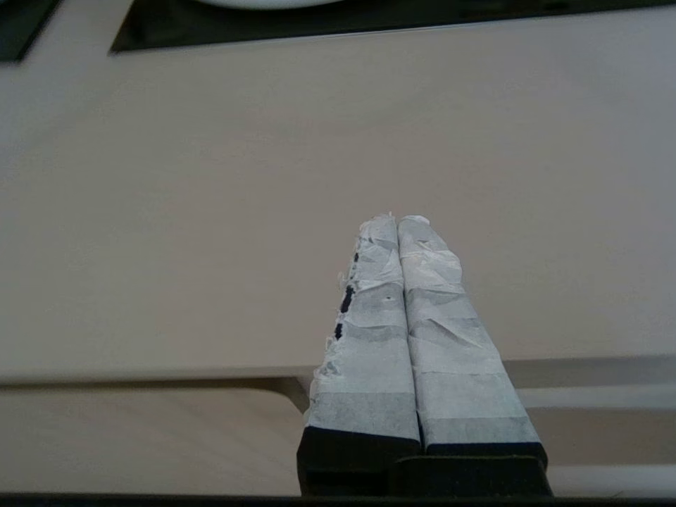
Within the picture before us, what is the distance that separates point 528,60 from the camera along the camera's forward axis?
13.35 inches

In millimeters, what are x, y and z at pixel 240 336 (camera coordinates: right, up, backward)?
(-51, -44, -244)

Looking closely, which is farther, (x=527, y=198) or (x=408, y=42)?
(x=408, y=42)

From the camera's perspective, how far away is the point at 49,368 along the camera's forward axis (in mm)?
249

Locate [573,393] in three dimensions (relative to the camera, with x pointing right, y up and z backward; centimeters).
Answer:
(11.4, -6.8, -21.3)

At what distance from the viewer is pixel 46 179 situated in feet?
1.10

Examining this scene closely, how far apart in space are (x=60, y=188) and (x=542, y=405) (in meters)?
0.34

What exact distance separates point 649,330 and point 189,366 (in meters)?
0.23

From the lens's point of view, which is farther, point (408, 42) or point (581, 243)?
point (408, 42)

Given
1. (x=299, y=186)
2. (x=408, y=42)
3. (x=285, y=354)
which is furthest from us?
(x=408, y=42)

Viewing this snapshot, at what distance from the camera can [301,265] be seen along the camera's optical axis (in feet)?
0.87

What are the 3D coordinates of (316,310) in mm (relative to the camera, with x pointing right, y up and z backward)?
(-11, -31, -246)

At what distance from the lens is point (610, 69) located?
0.32 meters

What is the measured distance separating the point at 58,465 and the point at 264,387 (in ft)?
0.48

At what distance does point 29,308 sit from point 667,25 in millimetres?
488

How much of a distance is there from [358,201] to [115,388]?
0.17 meters

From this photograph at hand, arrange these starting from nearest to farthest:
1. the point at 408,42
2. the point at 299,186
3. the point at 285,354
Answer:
the point at 285,354 → the point at 299,186 → the point at 408,42

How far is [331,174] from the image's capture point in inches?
11.84

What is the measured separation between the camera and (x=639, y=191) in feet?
0.85

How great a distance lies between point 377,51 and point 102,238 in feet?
0.82

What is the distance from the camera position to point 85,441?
26.1 centimetres

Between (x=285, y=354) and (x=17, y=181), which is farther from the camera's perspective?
(x=17, y=181)

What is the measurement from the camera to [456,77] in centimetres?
33.8
